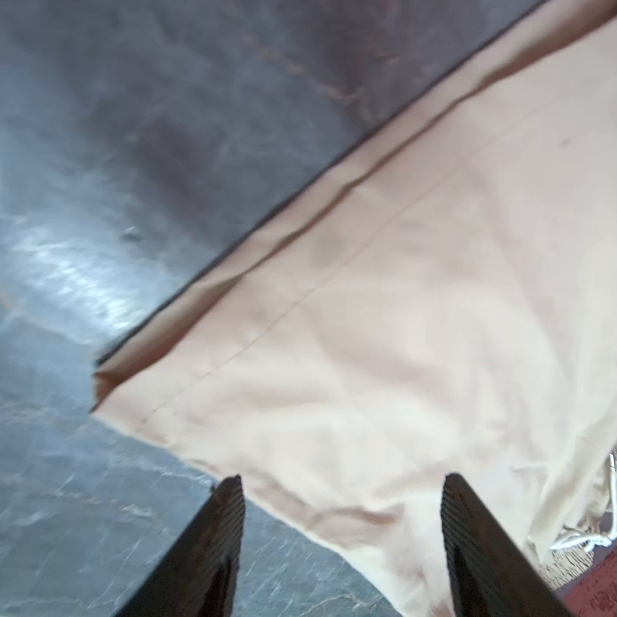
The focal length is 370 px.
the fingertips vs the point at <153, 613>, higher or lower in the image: higher
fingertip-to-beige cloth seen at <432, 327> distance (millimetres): 117
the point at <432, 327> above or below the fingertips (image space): above
